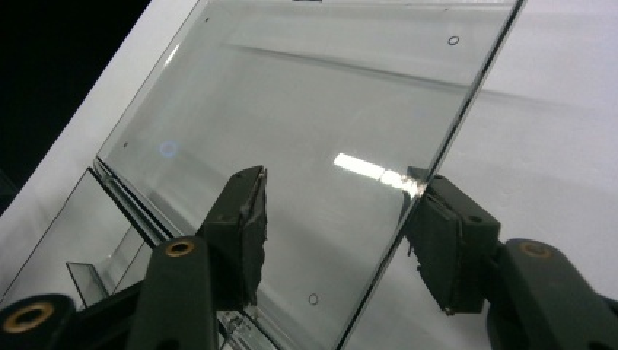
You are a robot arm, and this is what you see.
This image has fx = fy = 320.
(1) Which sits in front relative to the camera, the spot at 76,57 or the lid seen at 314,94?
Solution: The lid seen at 314,94
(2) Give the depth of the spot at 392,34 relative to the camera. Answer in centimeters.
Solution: Approximately 15.9 cm
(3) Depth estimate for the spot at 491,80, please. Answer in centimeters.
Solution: Approximately 12.4 cm
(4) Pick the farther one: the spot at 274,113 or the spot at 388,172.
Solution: The spot at 274,113
